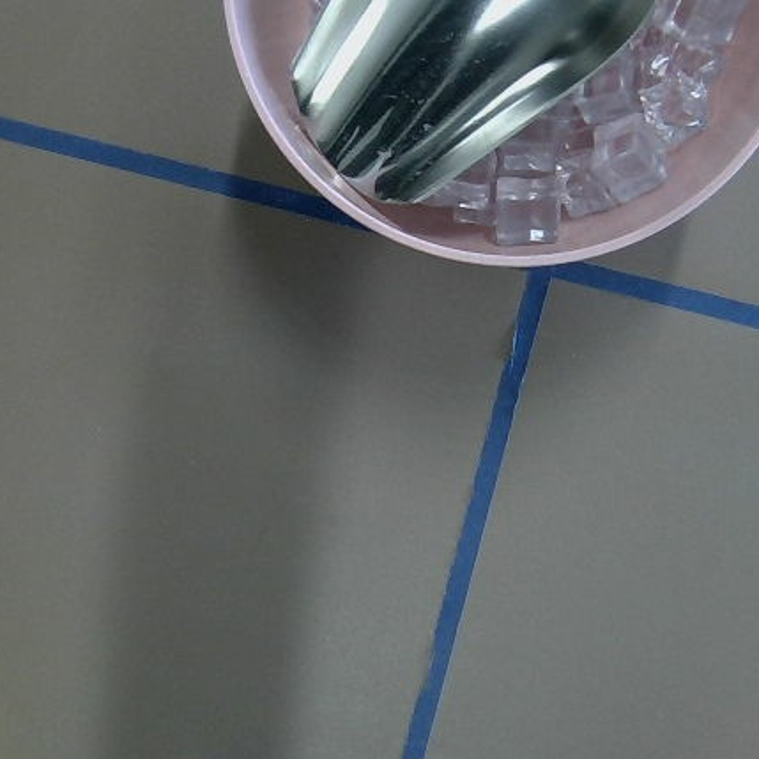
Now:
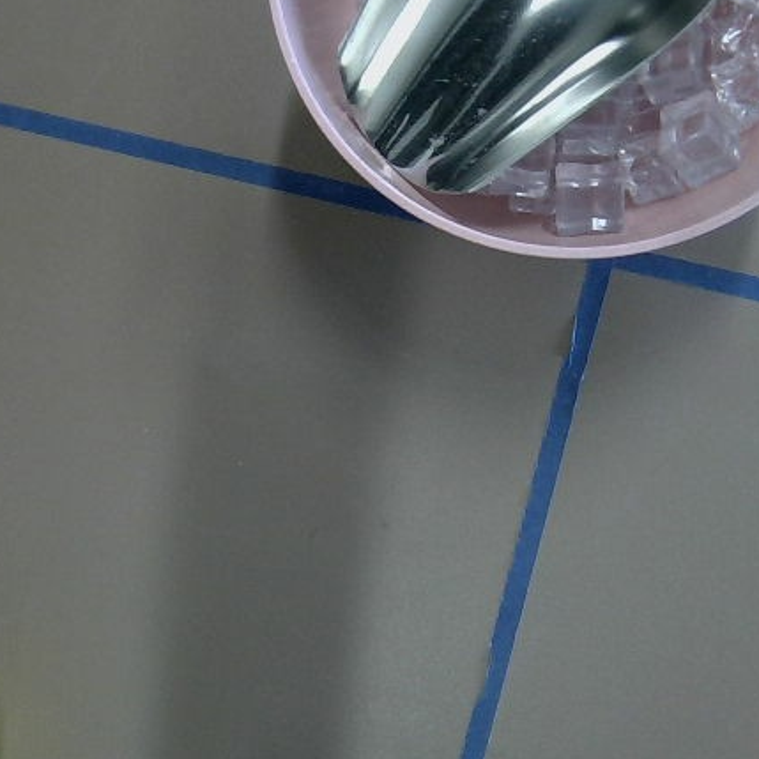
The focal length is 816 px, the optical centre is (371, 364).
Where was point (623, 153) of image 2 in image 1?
[560, 169]
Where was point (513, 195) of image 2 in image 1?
[457, 206]
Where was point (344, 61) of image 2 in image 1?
[296, 75]
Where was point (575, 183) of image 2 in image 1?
[515, 196]
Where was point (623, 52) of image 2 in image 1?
[560, 73]
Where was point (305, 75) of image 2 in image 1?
[259, 87]
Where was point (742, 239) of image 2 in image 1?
[670, 252]
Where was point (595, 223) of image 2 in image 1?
[533, 234]
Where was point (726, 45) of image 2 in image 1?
[655, 70]
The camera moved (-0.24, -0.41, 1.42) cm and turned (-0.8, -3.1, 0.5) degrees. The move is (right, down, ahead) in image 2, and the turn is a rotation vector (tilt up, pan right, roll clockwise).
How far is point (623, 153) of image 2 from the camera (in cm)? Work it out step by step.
In image 1: (560, 169)
Lens distortion: small
Without the rotation = (560, 169) rotated by (0.8, 3.1, -0.5) degrees = (606, 152)
Disparity in x = 606 - 623 = -17 px
Pixels from centre = 606 - 371 = 235 px
Depth = (focal length * move right - pixels from centre * move ahead) / disparity = (816 * (-0.24) - 235 * 1.42) / (-17) = (-195.84 - 333.7) / (-17) = -529.54 / (-17) = 31.1 cm
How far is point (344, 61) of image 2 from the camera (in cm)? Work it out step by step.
In image 1: (296, 75)
Lens distortion: small
Without the rotation = (296, 75) rotated by (0.8, 3.1, -0.5) degrees = (338, 64)
Disparity in x = 338 - 344 = -6 px, too small to triangulate
Depth by eye ≈ 29.7 cm
